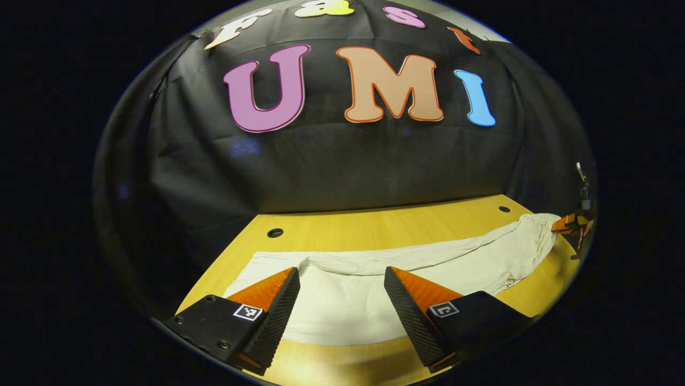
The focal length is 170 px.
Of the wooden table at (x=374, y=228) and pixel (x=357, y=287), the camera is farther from the wooden table at (x=374, y=228).
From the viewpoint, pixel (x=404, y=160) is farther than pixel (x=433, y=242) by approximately 121 millimeters.
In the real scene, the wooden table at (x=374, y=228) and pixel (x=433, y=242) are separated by 180 millimeters, point to point.
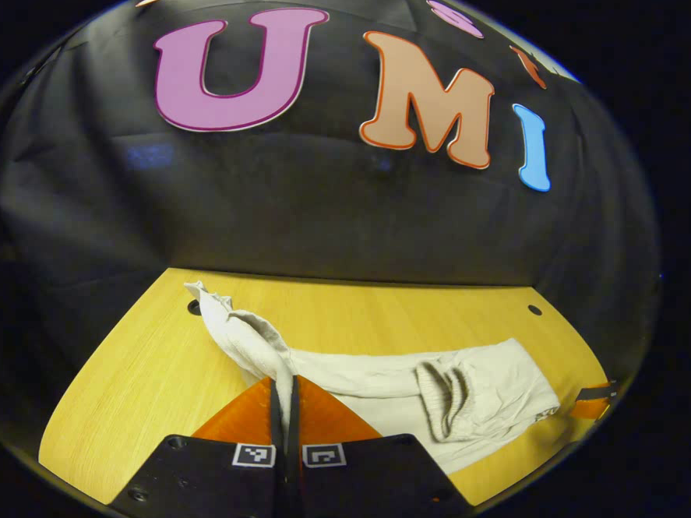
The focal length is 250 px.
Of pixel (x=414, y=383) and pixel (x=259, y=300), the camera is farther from pixel (x=259, y=300).
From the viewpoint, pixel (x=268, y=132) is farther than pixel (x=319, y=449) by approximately 296 millimeters.
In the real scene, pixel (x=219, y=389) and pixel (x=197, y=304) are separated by 226 millimeters, point to point.
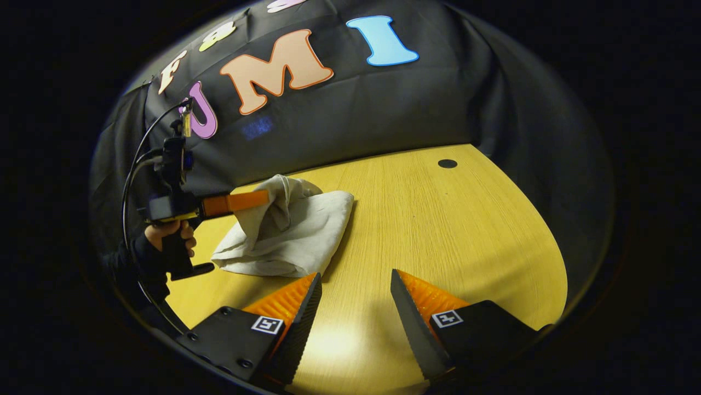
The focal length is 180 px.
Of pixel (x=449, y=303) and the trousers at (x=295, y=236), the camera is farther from the trousers at (x=295, y=236).
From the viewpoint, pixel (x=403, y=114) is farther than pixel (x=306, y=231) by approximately 158 millimeters.
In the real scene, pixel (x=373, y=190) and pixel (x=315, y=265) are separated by 259 millimeters, point to point.
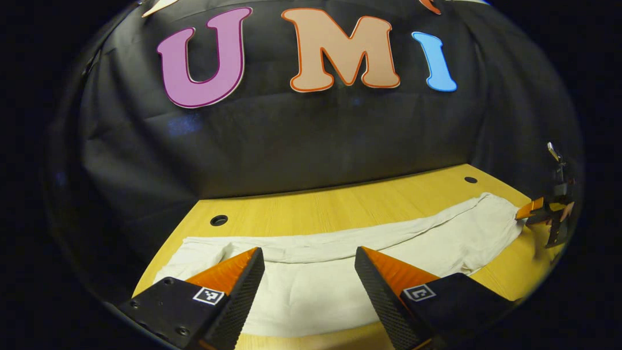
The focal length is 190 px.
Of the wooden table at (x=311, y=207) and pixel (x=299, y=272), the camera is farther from the wooden table at (x=311, y=207).
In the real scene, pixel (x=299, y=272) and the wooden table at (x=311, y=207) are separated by 246 millimeters, point to point.
